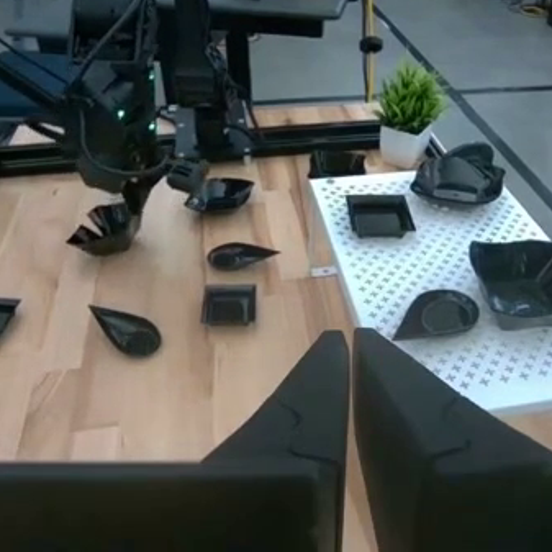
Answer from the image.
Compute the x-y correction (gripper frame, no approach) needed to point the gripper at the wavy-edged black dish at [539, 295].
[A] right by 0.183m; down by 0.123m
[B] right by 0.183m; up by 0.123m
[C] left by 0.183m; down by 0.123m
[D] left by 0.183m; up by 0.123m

A

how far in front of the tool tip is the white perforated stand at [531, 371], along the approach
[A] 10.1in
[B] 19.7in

A

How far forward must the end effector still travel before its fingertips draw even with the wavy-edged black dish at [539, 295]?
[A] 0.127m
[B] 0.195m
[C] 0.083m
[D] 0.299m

D

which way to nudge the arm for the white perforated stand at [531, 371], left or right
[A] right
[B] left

A

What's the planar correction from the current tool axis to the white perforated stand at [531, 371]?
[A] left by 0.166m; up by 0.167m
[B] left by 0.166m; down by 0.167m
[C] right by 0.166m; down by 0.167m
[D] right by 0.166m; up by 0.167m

C

